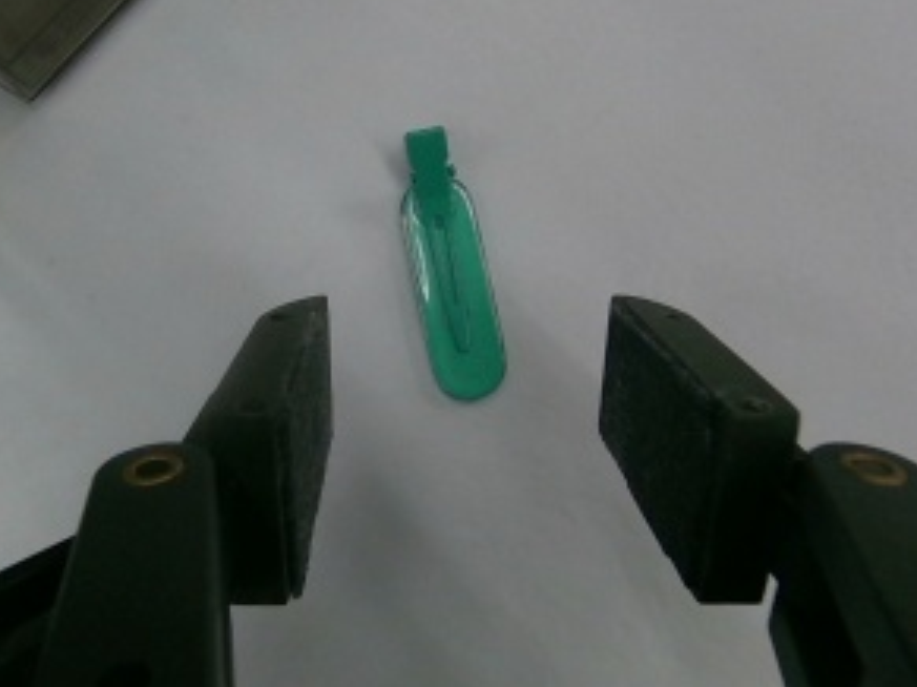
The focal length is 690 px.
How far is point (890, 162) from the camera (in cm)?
13.9
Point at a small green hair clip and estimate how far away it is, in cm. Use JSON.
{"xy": [452, 288], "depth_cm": 13.7}
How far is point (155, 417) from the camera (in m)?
0.141
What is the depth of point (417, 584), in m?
0.138
